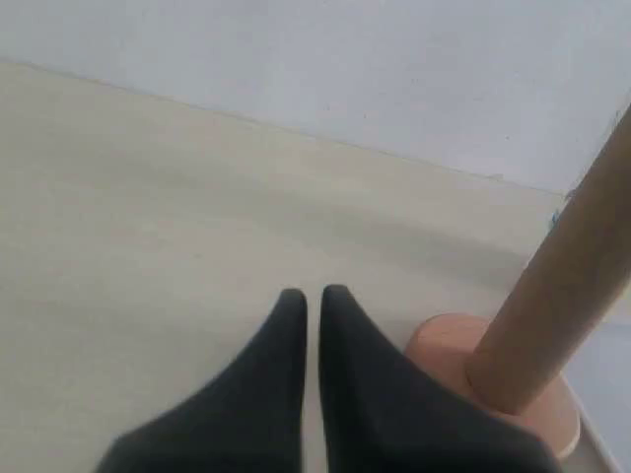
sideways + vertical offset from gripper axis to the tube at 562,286 right by 13.2 centimeters and down by 5.6 centimeters
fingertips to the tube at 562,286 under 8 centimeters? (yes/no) no
